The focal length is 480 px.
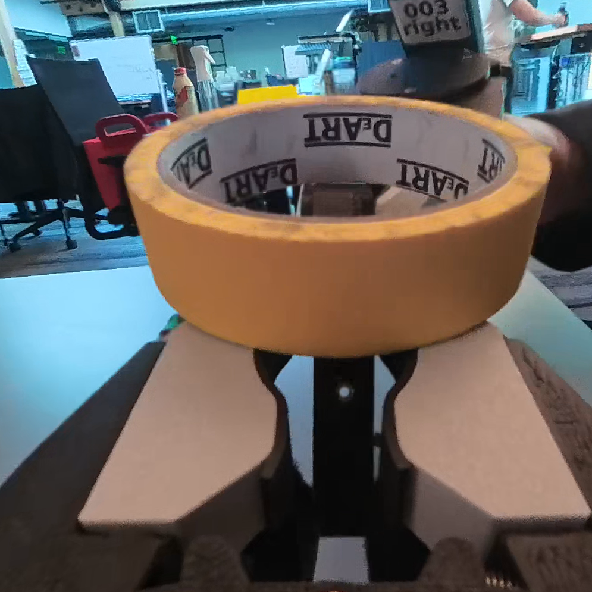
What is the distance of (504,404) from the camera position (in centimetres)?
7.8

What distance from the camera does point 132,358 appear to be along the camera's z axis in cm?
9.4

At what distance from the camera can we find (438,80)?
0.804ft

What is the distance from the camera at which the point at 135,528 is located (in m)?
0.065

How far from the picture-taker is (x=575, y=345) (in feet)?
1.039

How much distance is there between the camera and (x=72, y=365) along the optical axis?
1.267 ft

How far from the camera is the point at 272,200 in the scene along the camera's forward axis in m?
0.151

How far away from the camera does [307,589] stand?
0.174ft
